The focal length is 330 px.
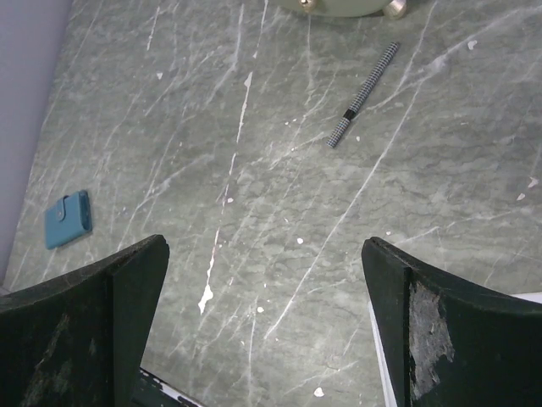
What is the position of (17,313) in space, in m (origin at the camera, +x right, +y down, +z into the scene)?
(-0.052, 0.023, 0.066)

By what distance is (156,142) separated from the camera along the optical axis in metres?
0.517

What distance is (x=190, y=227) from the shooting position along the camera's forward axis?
1.512ft

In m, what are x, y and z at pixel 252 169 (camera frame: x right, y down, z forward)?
(-0.031, -0.041, 0.427)

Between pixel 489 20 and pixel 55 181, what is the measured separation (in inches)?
28.32

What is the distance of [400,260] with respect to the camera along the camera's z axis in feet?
0.348

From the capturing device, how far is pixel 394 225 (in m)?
0.337

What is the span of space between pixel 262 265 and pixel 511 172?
27.2 cm

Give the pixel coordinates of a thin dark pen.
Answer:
[362,95]

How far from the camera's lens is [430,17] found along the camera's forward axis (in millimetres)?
351

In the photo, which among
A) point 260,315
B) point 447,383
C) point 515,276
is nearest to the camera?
point 447,383

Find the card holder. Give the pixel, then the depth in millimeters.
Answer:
(68,219), 565 millimeters

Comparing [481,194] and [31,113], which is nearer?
[481,194]

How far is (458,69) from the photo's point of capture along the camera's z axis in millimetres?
331

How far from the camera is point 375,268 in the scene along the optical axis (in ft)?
0.419

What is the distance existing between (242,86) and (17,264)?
0.582 meters

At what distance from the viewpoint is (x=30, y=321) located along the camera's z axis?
0.220ft

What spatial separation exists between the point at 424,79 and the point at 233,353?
377mm

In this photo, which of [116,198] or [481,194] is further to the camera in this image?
[116,198]
